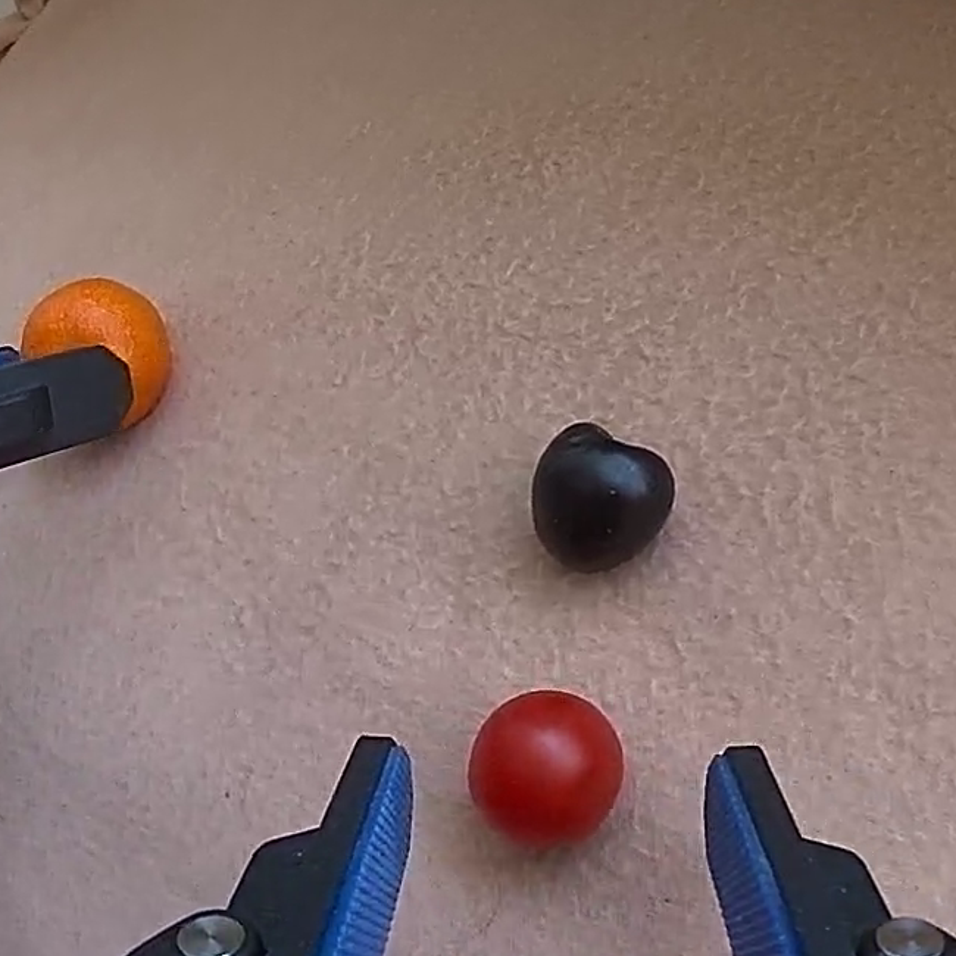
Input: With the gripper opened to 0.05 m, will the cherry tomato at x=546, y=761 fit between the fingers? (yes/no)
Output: Yes.
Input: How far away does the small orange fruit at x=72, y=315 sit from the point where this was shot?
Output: 0.180 m.
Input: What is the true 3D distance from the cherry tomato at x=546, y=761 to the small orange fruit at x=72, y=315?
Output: 0.144 m.
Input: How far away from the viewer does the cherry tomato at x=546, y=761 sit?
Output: 0.130 m.
